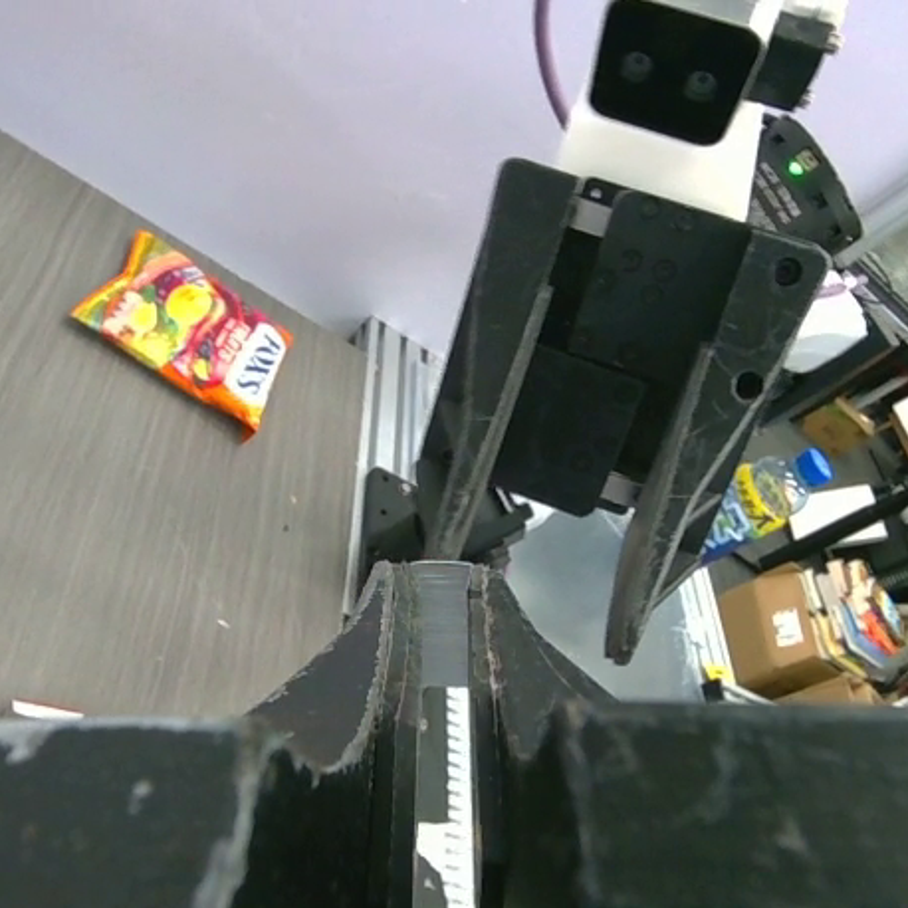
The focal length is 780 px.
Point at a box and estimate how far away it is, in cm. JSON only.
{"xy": [776, 655], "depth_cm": 232.7}
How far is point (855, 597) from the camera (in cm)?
246.1
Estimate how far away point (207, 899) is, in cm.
2.9
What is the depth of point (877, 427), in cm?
333.0
